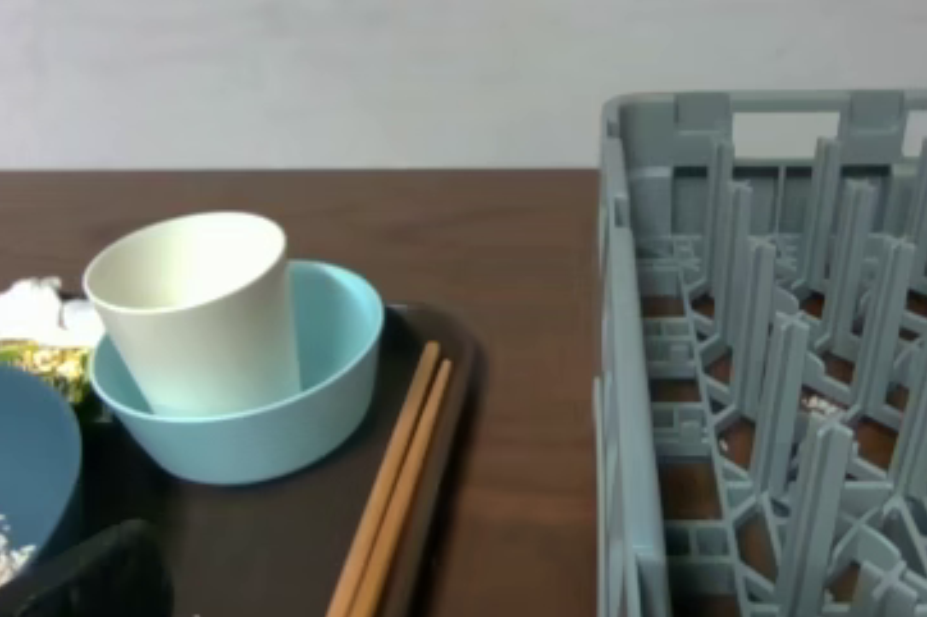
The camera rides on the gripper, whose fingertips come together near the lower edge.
Please say distance from gripper finger tip until the chopstick at <385, 480>. Tell me briefly.
Answer: Straight-line range from the fingertips to the chopstick at <385, 480>: 25.4cm.
Which direction, left or right, aligns the end effector with the white cup? Answer in a sentence.
Answer: For alignment with the white cup, the direction of travel is left.
Project the fingertip-to-white cup vector onto the approach axis: how long is it? Answer in a sentence.
Answer: Counting only the direction the gripper points, the white cup is ahead of the jaw tips by 19.6cm.
